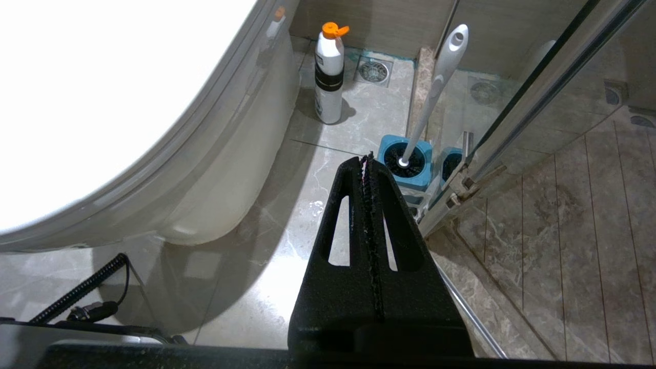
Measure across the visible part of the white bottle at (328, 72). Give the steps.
True span ≈ 5.7 cm
Opposite edges: (315, 71), (343, 74)
Apparent span = √((343 − 315)² + (74 − 71)²) = 28 px
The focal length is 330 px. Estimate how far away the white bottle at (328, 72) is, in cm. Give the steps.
Distance from the camera = focal length × true span / apparent span = 330 × 5.7 / 28 = 67.2 cm
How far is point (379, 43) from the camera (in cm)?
91.2
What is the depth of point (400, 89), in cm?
89.3
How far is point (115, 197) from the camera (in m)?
0.314
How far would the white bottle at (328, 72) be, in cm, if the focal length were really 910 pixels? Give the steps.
Distance from the camera = focal length × true span / apparent span = 910 × 5.7 / 28 = 185.2 cm
